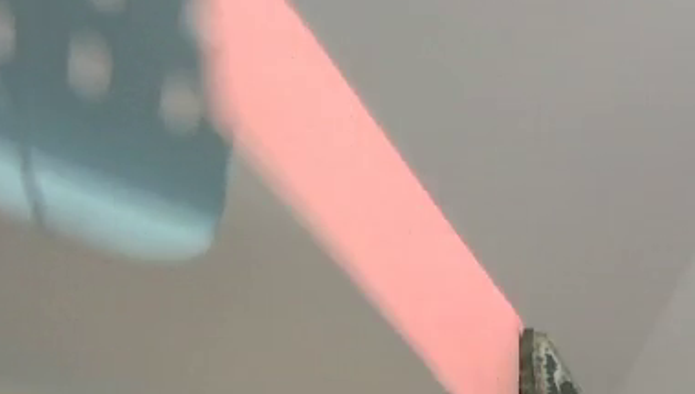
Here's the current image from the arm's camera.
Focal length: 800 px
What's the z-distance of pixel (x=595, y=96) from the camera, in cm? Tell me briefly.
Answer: The depth of pixel (x=595, y=96) is 70.3 centimeters.
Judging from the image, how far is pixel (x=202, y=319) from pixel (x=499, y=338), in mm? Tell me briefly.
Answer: A string stretched from pixel (x=202, y=319) to pixel (x=499, y=338) would measure 772 millimeters.
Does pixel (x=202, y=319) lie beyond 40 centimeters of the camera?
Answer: yes
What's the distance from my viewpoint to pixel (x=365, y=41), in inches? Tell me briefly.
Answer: Along the camera's viewing axis, pixel (x=365, y=41) is 28.1 inches out.
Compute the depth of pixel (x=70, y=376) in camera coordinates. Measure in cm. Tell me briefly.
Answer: Pixel (x=70, y=376) lies at roughly 85.4 centimeters from the camera.
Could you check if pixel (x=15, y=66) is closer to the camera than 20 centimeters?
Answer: no
